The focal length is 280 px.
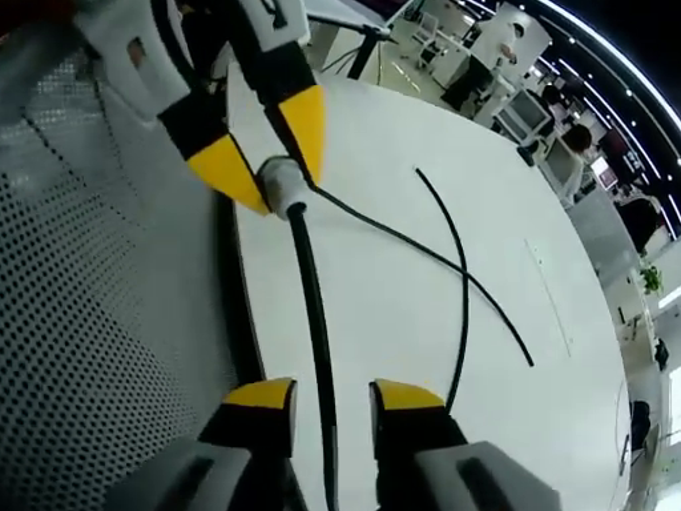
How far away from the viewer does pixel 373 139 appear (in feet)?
1.482

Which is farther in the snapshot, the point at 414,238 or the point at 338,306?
the point at 414,238

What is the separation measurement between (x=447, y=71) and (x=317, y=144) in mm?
4861

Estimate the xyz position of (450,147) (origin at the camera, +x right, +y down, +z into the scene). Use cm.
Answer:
(25.3, -25.1, 58.1)

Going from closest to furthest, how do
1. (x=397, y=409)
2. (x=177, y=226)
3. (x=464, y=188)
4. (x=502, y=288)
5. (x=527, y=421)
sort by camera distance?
1. (x=397, y=409)
2. (x=177, y=226)
3. (x=527, y=421)
4. (x=502, y=288)
5. (x=464, y=188)

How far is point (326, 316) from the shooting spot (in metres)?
0.262

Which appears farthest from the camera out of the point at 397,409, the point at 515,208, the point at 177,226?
the point at 515,208

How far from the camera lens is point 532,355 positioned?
14.19 inches

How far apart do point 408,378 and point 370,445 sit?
0.080 metres

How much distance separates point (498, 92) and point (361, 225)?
13.060 ft

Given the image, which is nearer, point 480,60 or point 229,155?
point 229,155

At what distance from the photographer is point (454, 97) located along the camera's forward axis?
3313 millimetres

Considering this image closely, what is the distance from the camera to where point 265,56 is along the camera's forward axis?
0.088 metres

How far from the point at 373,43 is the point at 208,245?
2.357 feet

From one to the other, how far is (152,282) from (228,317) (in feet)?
0.253

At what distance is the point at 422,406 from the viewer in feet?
0.268

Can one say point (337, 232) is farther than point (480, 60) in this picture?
No

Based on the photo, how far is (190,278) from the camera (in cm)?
22.8

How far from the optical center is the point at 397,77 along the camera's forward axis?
3108mm

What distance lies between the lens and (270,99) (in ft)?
0.337

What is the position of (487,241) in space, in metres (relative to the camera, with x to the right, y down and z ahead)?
(0.259, -0.025, 0.447)

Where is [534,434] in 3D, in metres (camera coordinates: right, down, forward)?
(0.294, 0.270, 0.284)

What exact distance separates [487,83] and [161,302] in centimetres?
428.7
